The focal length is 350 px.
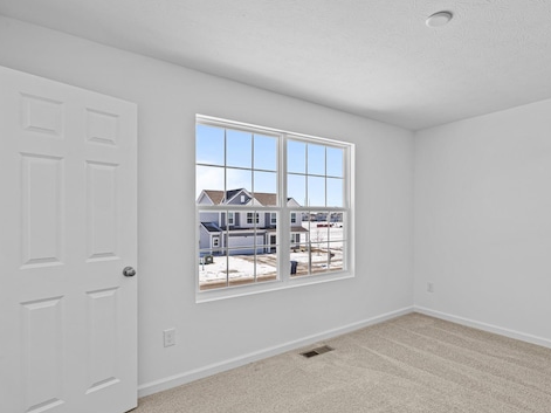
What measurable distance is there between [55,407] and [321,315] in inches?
91.8

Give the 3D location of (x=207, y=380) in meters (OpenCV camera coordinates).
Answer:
(-0.53, 1.39, 2.83)

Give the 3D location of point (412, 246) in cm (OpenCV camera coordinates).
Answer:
(187, 54, 461)

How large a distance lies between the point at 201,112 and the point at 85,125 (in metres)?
0.92

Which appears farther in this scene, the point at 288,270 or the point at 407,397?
the point at 288,270

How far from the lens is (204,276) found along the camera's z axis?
3.03 m

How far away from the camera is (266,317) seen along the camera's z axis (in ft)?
10.7

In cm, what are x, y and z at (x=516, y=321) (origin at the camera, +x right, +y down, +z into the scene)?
(258, 123, 353)

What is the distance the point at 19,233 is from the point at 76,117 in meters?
0.73

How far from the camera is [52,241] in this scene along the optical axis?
6.96ft

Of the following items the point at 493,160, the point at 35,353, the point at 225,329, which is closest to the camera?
the point at 35,353

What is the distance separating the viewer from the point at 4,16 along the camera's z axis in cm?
223

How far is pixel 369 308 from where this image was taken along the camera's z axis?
408cm

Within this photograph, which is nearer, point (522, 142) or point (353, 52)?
point (353, 52)

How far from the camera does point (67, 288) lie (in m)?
2.16

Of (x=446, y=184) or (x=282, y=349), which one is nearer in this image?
(x=282, y=349)

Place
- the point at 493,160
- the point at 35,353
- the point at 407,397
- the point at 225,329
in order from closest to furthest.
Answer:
the point at 35,353
the point at 407,397
the point at 225,329
the point at 493,160

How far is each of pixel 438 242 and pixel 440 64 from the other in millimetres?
2413

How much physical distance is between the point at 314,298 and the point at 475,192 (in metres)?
2.26

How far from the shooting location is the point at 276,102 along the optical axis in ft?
11.1

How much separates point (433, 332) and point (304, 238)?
5.86 ft

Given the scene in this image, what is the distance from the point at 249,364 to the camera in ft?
10.1

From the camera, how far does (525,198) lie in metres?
3.48
